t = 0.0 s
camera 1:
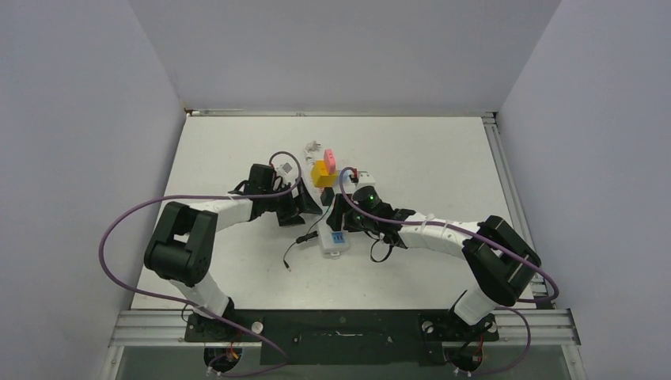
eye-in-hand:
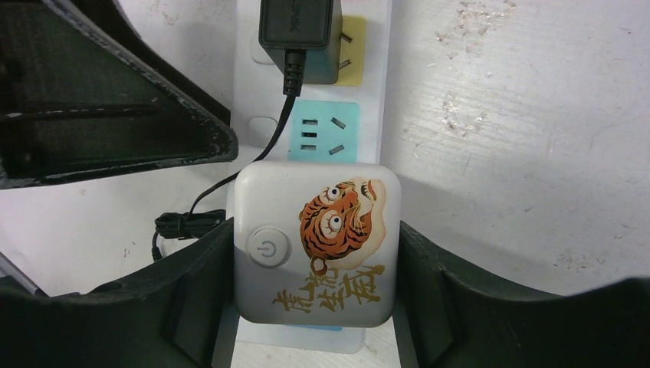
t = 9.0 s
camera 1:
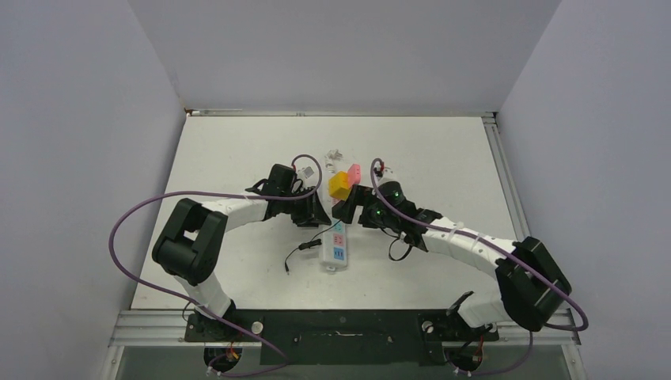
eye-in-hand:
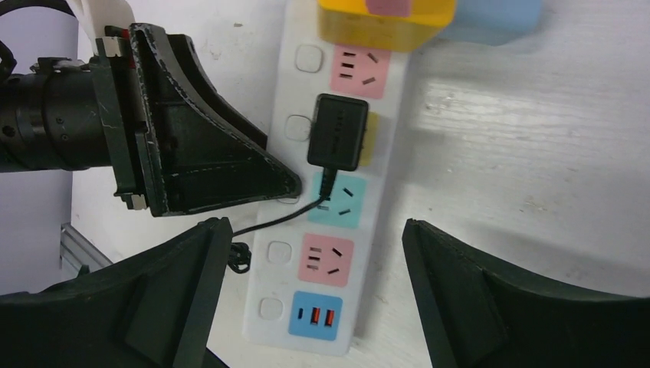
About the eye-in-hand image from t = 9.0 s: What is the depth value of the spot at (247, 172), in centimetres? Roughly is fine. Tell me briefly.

About 20cm.

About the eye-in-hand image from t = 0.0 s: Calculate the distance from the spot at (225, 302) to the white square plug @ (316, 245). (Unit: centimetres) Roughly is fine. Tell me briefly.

approx 4cm

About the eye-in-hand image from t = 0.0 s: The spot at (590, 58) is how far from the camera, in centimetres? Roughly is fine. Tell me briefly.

About 15cm from the camera.

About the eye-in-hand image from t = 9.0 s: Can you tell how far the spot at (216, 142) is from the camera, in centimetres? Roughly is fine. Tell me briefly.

Roughly 19cm.

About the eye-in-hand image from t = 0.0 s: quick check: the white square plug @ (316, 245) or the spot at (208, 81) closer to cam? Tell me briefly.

The white square plug @ (316, 245), I think.

